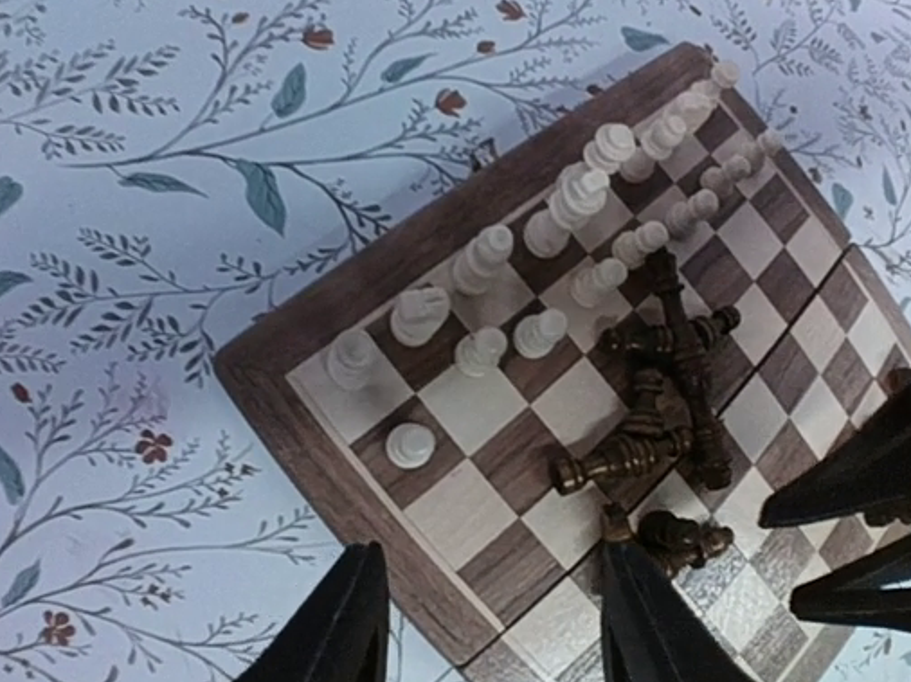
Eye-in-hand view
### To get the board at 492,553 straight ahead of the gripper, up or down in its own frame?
Down.

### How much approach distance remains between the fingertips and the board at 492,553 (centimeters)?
7.6 centimeters.

